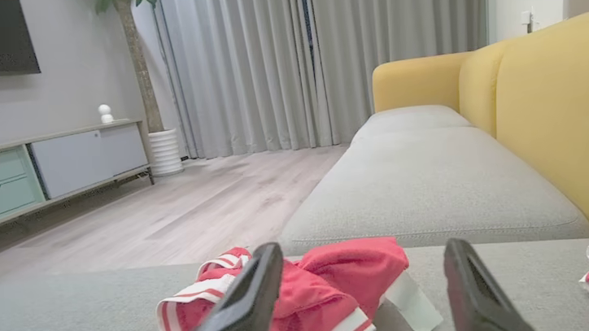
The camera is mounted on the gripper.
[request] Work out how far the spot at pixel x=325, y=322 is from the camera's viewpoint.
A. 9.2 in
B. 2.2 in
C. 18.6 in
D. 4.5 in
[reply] A.
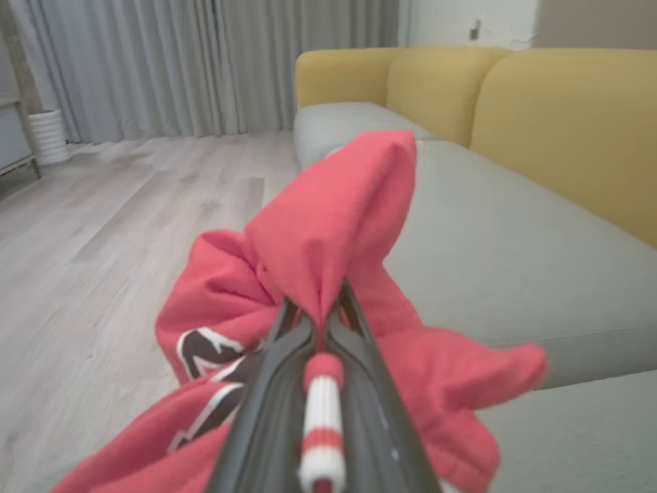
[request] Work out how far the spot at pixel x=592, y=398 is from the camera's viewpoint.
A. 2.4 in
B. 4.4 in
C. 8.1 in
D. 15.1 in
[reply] D.
